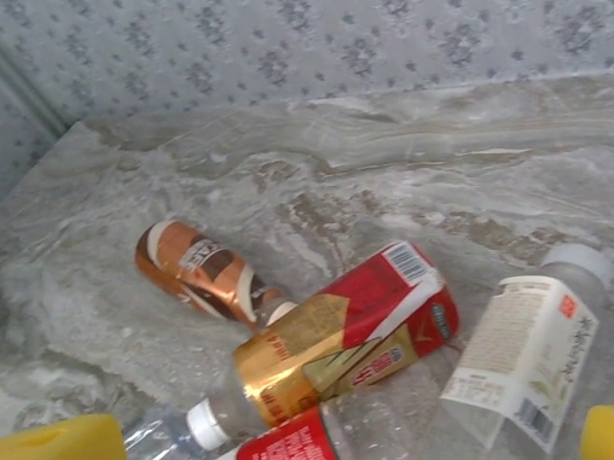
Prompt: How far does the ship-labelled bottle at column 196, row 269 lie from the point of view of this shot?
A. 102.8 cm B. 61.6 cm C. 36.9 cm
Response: C. 36.9 cm

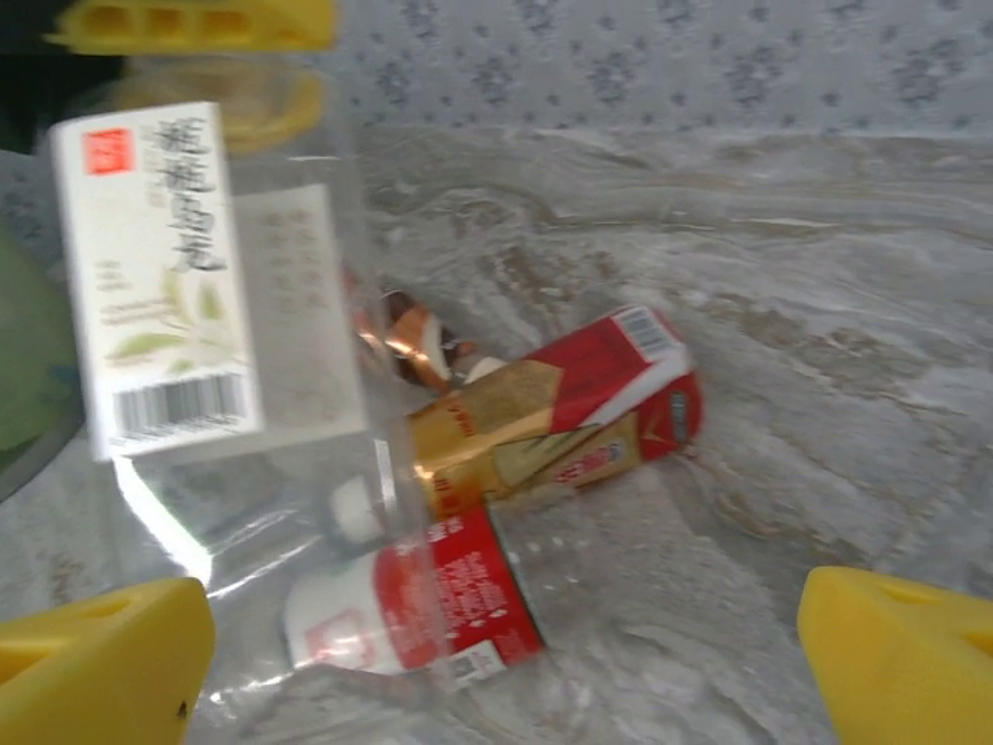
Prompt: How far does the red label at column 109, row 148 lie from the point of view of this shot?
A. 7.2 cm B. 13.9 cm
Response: B. 13.9 cm

